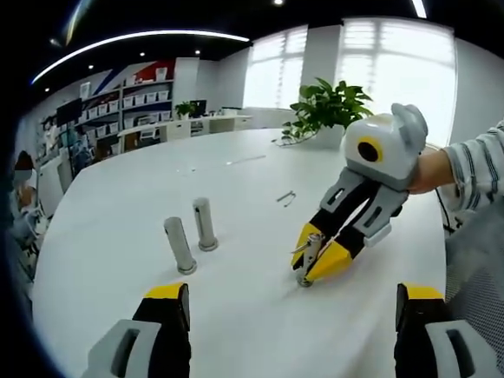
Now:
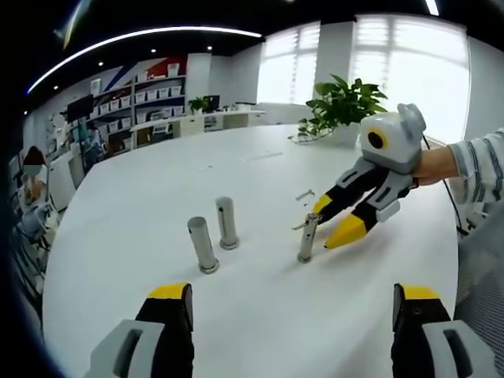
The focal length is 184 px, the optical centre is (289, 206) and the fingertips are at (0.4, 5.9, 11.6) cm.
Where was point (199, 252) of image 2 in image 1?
[177, 253]
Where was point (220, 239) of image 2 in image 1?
[199, 240]
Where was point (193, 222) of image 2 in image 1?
[168, 223]
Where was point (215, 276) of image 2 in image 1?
[194, 277]
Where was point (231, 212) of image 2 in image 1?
[207, 213]
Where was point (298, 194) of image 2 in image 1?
[279, 195]
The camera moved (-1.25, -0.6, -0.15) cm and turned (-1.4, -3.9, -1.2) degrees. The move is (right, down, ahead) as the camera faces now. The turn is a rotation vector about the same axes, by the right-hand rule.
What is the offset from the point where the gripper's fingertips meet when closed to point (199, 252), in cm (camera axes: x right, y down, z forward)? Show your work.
Match in image 1: (177, 253)
Lens distortion: too large to triangulate
Depth by eye ≈ 17.1 cm
Right of the camera ≈ -9.4 cm
Down from the camera ≈ 4.8 cm
From the fingertips = (right, down, depth) - fingertips = (-9.4, 4.8, 17.1) - (0.4, 5.9, 11.6) = (-9.8, -1.1, 5.5) cm
If I closed now, would that point be between the fingertips? no
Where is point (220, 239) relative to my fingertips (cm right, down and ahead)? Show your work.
Match in image 1: (199, 240)
Lens distortion: small
Corrected for the turn = (199, 240) rotated by (1.4, 3.9, 1.2) degrees = (214, 233)
Shift in x = 214 - 220 = -6 px, too small to triangulate
Depth by eye ≈ 22.2 cm
Right of the camera ≈ -8.9 cm
Down from the camera ≈ 4.2 cm
From the fingertips = (right, down, depth) - fingertips = (-8.9, 4.2, 22.2) - (0.4, 5.9, 11.6) = (-9.3, -1.7, 10.6) cm
If I closed now, would that point be between the fingertips? no
